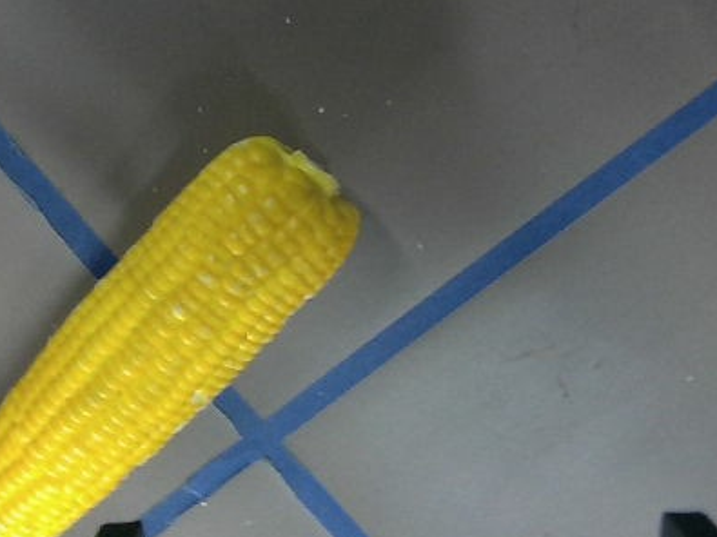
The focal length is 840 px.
- the surface at (345, 325) farther than the surface at (347, 227) by: 4.7 cm
- the surface at (589, 459) farther than the surface at (276, 211) by: 8.5 cm
- direct distance the surface at (494, 213)–the surface at (347, 227): 6.4 cm
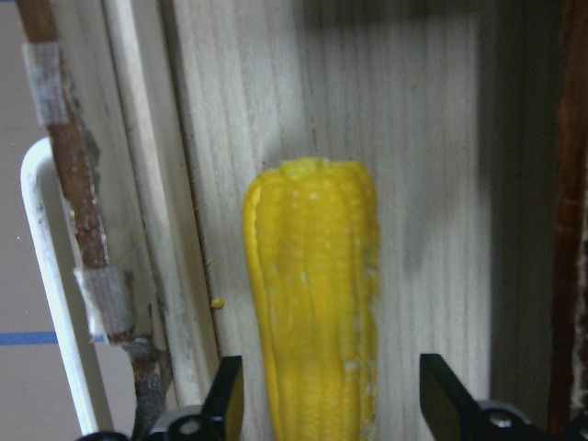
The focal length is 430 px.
- the surface at (13, 377) farther than the surface at (138, 89) by: 18.2 cm
- the surface at (500, 252) farther than the surface at (166, 265) by: 4.5 cm
- direct distance the surface at (500, 252)–the surface at (138, 89): 16.8 cm
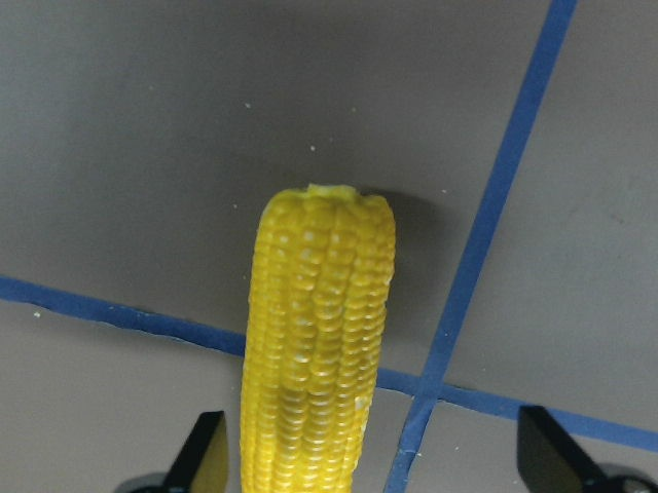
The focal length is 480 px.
- the surface at (625, 319) farther than the surface at (51, 66) by: 3.1 cm
- direct distance the surface at (51, 66)–the surface at (625, 319): 25.9 cm
